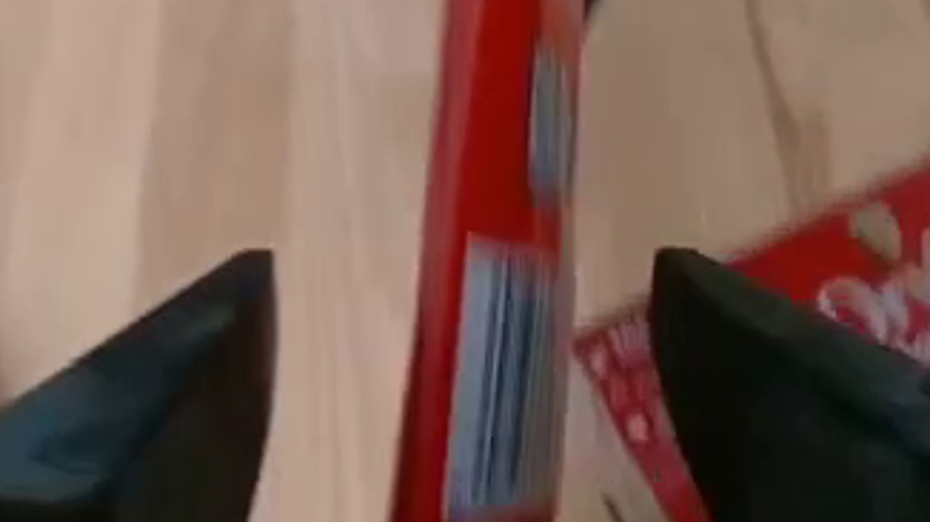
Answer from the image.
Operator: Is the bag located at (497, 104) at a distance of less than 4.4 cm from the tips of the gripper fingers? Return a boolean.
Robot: true
